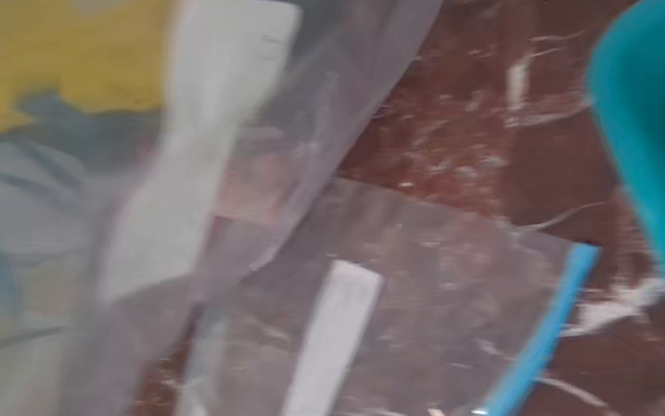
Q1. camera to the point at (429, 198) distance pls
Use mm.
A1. It's roughly 415mm from the lens.

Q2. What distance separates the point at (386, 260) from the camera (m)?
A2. Looks like 0.420m.

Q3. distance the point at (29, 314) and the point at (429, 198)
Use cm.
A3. About 52.6cm.

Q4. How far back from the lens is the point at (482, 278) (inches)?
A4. I'd say 14.8in.

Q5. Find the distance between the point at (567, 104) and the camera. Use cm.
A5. About 37.8cm from the camera.

